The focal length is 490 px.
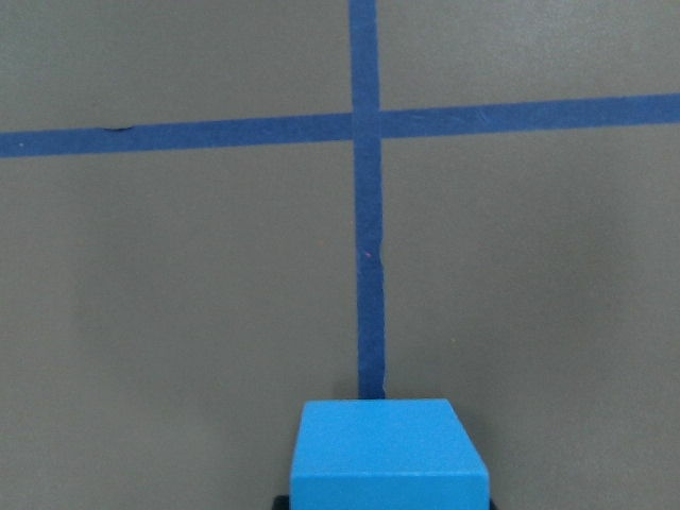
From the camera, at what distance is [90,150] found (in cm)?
19.0

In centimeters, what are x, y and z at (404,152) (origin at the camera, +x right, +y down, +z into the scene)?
(2.3, -3.6, 17.7)

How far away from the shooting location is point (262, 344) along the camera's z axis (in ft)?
0.599

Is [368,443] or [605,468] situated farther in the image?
[605,468]

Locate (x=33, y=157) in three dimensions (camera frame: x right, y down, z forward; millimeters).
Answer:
(-121, -38, 193)

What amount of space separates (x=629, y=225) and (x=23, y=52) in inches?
9.34

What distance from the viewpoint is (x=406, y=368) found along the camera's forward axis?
177mm

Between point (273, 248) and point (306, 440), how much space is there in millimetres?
72

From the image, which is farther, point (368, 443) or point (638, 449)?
point (638, 449)

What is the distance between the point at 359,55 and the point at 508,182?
70 millimetres

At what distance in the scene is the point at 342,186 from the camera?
0.179m

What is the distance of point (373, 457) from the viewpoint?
12.7 cm

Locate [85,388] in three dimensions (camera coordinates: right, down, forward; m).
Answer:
(-0.099, 0.053, 0.191)

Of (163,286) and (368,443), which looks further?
(163,286)

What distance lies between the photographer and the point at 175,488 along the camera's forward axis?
186 mm

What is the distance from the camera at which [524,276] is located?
6.77 inches

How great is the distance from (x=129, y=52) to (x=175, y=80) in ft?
0.073

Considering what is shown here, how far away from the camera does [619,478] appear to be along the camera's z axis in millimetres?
169

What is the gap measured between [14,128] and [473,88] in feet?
0.584

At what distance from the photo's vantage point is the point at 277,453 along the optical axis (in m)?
0.182

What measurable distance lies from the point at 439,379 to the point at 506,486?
0.143 feet
